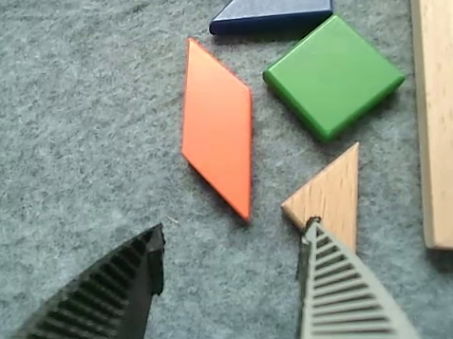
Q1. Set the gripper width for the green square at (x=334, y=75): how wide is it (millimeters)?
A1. About 36mm across.

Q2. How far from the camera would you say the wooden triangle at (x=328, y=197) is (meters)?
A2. Around 0.146m.

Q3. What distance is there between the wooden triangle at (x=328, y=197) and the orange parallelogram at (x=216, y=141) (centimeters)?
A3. About 4.4cm apart.

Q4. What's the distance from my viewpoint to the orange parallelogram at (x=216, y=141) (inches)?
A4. 6.2in, roughly.

